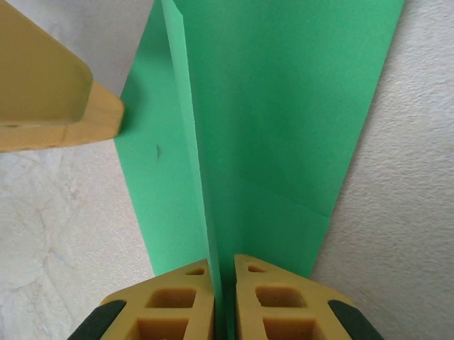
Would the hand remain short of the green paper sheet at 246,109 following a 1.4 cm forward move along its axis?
Yes
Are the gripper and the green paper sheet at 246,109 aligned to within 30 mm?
No
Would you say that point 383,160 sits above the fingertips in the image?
Yes
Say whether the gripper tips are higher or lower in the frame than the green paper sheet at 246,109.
Lower
